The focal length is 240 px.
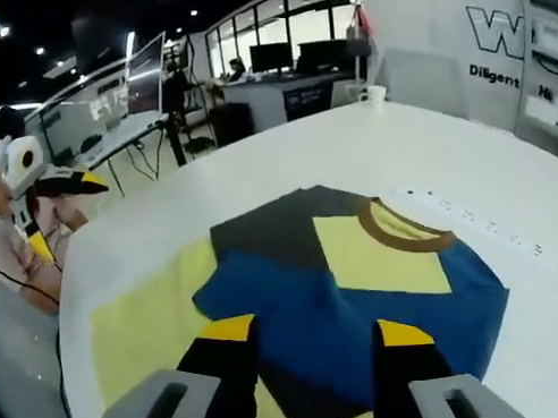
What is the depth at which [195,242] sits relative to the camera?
31.8cm

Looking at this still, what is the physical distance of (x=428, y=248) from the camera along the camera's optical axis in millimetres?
233

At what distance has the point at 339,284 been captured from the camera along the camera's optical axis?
8.96 inches

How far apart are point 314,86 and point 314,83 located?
34mm

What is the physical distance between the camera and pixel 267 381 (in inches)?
6.30

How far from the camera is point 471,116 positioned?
64.06 inches

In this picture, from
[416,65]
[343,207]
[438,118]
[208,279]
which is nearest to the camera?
[208,279]

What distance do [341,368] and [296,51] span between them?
4468 mm

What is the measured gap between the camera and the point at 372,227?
0.926ft

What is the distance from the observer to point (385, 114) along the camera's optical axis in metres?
0.690

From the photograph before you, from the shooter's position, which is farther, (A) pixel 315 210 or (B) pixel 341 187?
(B) pixel 341 187

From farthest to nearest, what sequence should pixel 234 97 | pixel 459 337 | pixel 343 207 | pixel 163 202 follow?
pixel 234 97
pixel 163 202
pixel 343 207
pixel 459 337

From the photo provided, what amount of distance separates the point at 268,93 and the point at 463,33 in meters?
2.012

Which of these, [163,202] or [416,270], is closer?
[416,270]

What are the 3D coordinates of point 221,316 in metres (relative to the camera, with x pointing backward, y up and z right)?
(-0.216, -0.106, -0.059)

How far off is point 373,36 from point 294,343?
8.829 feet

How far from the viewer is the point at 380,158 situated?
0.441 meters

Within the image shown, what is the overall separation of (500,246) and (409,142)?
355 mm

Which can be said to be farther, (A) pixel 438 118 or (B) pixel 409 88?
(B) pixel 409 88

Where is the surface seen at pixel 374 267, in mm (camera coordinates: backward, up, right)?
(-234, -63, 100)

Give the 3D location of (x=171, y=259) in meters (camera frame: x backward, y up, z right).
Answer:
(-0.304, -0.069, -0.150)

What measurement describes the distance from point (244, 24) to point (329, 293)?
19.104 ft

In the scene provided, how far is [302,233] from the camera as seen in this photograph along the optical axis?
297 millimetres
